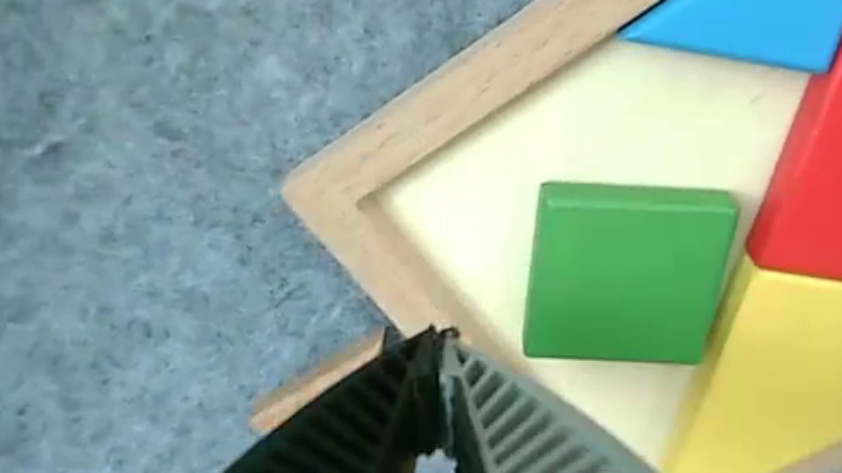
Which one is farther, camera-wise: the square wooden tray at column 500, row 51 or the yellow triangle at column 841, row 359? yellow triangle
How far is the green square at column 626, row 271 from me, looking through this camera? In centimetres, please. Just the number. 14.1
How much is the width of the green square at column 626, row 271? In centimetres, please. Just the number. 3.7
